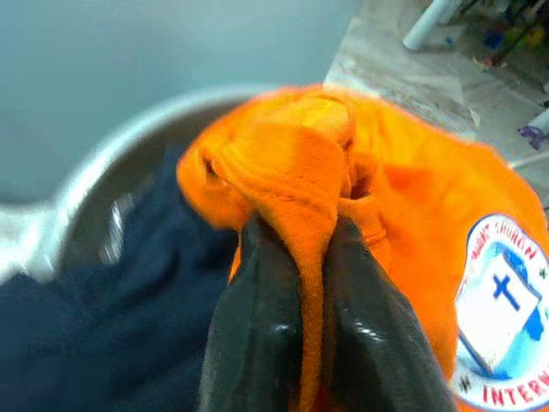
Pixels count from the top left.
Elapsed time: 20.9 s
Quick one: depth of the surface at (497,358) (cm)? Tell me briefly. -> Around 13.9 cm.
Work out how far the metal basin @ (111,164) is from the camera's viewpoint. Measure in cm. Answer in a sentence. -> I'd say 20.8 cm.
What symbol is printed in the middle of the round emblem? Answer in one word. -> cross
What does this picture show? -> Black gripper fingers are pinching an orange cloth with a round printed emblem, with dark navy fabric and a metal basin beside it.
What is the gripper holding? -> an orange piece of fabric
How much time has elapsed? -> The elapsed time is 20.9 s.
